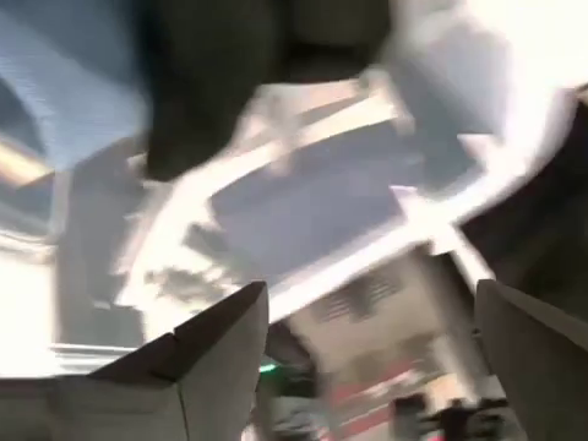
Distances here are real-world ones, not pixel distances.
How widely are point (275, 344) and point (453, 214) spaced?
0.32 metres

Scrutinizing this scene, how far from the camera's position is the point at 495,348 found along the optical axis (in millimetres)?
90

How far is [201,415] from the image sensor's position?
0.224ft

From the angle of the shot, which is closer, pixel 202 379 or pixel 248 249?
pixel 202 379

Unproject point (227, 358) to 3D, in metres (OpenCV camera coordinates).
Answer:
(-0.013, 0.027, 0.078)

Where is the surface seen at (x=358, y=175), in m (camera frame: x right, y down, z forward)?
(0.029, -0.020, 0.178)

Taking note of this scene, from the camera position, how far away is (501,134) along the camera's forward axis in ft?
0.44

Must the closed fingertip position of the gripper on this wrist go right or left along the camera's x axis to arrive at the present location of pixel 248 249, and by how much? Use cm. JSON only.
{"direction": "left", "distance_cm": 4.3}

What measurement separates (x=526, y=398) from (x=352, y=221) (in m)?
0.11

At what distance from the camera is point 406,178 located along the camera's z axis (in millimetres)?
165

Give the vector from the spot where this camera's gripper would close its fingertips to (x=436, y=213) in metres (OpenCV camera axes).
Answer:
(0.037, -0.023, 0.048)

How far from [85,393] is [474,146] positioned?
0.469ft

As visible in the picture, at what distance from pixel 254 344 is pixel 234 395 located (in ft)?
0.04

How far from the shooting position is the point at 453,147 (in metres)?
0.15

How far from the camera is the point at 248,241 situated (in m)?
0.20

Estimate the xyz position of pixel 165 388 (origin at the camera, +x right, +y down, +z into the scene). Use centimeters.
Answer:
(-1.8, 2.4, 5.8)

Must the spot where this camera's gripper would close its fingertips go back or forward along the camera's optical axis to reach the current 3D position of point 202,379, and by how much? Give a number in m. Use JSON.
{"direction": "back", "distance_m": 0.039}

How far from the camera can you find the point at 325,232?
0.18 meters

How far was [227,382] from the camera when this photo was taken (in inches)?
3.08

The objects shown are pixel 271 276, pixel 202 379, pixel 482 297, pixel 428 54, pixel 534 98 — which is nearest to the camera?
pixel 202 379

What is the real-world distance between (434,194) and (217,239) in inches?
4.39

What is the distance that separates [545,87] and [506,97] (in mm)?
14

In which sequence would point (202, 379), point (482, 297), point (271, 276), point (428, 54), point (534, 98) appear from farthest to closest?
point (271, 276) > point (428, 54) > point (534, 98) > point (482, 297) > point (202, 379)

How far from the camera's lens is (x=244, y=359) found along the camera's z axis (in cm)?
8.7

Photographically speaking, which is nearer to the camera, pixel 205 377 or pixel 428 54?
pixel 205 377

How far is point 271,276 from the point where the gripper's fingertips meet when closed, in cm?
8.6
